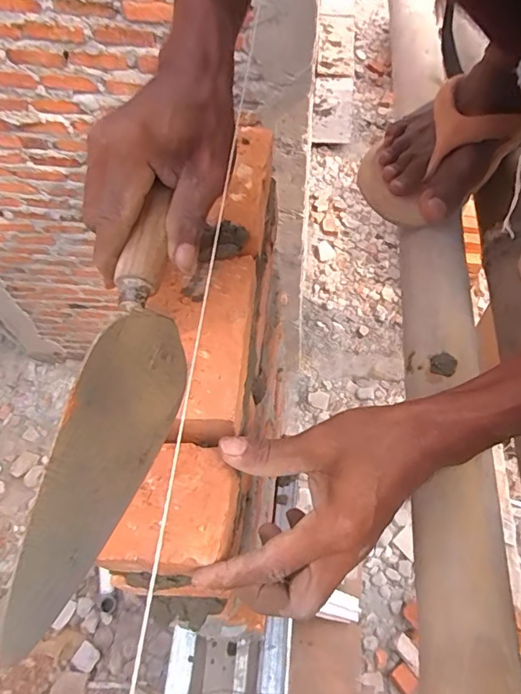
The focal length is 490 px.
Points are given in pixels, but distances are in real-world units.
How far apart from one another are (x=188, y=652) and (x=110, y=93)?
1386 millimetres

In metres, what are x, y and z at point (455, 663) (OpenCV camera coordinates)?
(0.113, 0.183, 0.267)

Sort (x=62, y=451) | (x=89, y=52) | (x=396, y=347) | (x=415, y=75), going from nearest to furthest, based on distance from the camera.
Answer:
(x=62, y=451)
(x=415, y=75)
(x=89, y=52)
(x=396, y=347)

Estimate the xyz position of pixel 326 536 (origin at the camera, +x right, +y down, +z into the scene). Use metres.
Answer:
(0.036, 0.102, 0.259)

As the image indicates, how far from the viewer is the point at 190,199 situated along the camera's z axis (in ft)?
1.09

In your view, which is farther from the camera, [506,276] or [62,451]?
[506,276]

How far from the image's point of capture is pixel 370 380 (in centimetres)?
257.9

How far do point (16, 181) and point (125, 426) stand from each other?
1702 millimetres

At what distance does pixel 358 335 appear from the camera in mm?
2729

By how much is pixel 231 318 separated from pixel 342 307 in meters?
2.52

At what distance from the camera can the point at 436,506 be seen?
315mm

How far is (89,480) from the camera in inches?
10.48

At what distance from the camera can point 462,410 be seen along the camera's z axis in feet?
0.91

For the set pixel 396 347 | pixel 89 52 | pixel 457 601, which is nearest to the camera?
pixel 457 601

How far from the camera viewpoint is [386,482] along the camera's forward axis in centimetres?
27.0

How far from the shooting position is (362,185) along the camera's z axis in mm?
472

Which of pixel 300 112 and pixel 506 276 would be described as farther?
pixel 300 112

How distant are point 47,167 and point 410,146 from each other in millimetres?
1499

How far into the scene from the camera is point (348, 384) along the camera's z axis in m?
2.59

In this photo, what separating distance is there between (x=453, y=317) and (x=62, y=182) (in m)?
1.63

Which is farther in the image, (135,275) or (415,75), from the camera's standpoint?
(415,75)

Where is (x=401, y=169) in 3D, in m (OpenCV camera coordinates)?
(0.133, -0.165, 0.457)

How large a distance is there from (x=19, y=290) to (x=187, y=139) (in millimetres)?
2053
